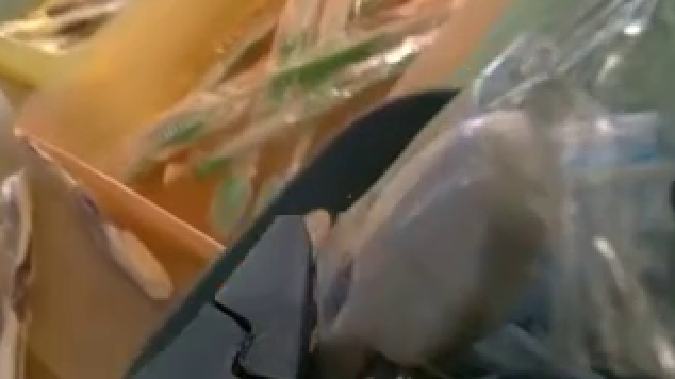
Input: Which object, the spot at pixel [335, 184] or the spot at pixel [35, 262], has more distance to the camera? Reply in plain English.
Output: The farther one is the spot at pixel [35, 262].
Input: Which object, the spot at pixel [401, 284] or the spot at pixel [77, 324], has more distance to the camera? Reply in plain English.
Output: The farther one is the spot at pixel [77, 324].
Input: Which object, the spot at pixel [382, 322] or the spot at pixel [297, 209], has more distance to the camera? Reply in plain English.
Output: The farther one is the spot at pixel [297, 209].
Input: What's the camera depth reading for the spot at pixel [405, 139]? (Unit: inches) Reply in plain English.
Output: 8.4in or so.
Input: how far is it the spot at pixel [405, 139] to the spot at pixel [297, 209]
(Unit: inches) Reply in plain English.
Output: The distance is about 1.6in.
